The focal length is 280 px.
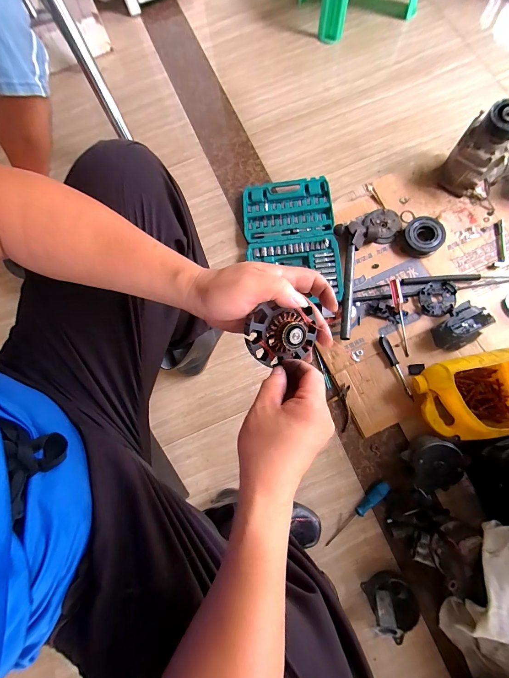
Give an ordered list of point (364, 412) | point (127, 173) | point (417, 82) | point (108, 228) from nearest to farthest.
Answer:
1. point (108, 228)
2. point (127, 173)
3. point (364, 412)
4. point (417, 82)

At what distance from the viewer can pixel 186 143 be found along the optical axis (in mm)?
987

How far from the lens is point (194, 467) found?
0.70 metres

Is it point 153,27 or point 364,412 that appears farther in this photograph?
point 153,27

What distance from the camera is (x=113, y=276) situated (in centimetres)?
29.6

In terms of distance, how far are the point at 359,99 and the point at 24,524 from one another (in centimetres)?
135.6

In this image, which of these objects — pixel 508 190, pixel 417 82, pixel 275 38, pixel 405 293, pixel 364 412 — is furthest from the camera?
pixel 275 38

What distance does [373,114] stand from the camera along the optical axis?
0.97m

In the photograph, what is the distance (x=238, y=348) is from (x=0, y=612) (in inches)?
23.79

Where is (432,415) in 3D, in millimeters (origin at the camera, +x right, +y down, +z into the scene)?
(402, 176, 605)

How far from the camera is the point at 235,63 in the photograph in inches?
42.51

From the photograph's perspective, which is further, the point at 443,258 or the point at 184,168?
the point at 184,168

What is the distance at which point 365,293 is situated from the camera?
30.06 inches

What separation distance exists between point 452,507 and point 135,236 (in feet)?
2.68

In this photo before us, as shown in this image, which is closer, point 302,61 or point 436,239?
point 436,239

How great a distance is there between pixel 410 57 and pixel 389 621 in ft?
5.49

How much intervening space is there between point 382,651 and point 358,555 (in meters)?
0.20

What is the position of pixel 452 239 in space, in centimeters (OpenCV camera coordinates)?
(56.0, -27.4, 79.2)

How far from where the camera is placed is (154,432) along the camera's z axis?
730mm

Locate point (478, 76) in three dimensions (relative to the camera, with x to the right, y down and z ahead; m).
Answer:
(0.763, -0.882, 0.989)

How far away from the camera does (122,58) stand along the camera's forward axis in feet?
3.70

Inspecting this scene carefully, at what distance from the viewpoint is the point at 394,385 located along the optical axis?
0.68 m

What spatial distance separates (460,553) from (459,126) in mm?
1188
